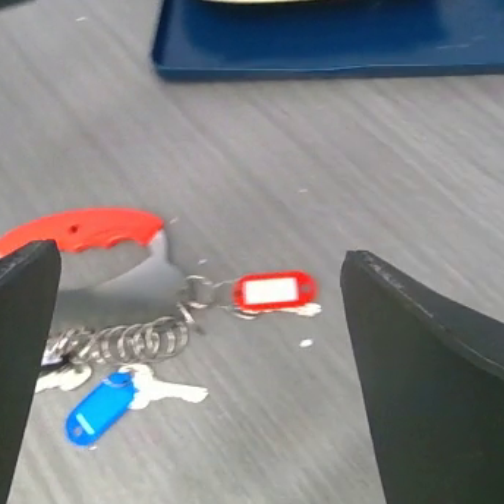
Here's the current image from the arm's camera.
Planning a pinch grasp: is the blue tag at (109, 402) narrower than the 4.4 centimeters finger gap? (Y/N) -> Y
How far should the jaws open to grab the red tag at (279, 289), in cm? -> 2.1 centimeters
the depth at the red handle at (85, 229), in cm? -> 37.9 centimeters
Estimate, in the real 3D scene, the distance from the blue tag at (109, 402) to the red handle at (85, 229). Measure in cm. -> 11.1 centimeters
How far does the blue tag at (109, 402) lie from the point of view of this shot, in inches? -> 13.0 inches
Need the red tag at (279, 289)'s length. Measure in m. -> 0.049 meters
